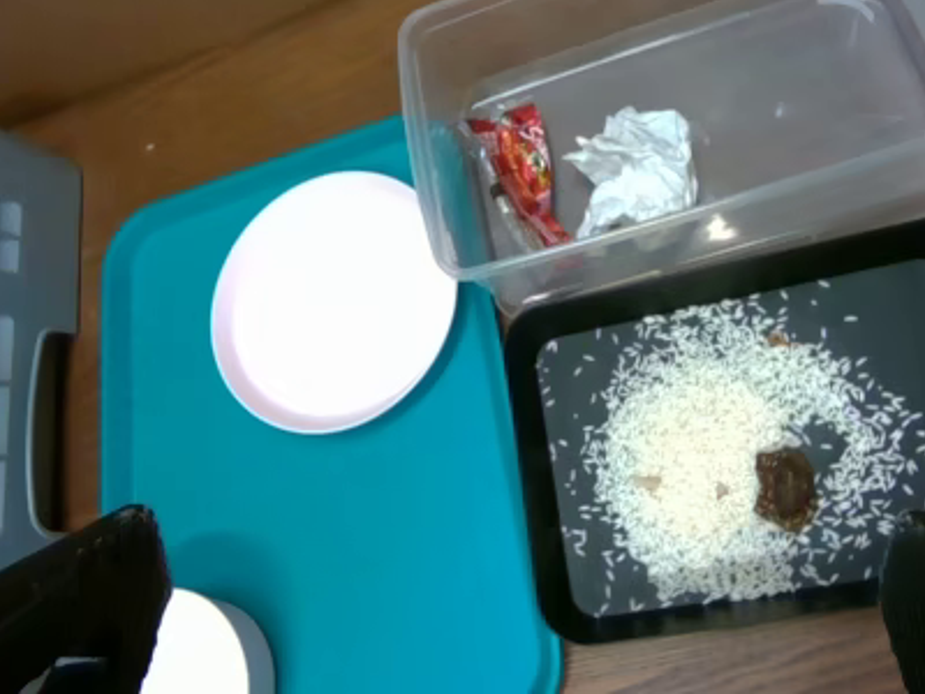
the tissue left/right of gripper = right
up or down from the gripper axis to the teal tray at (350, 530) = down
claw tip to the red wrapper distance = 439 mm
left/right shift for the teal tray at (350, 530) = 111 mm left
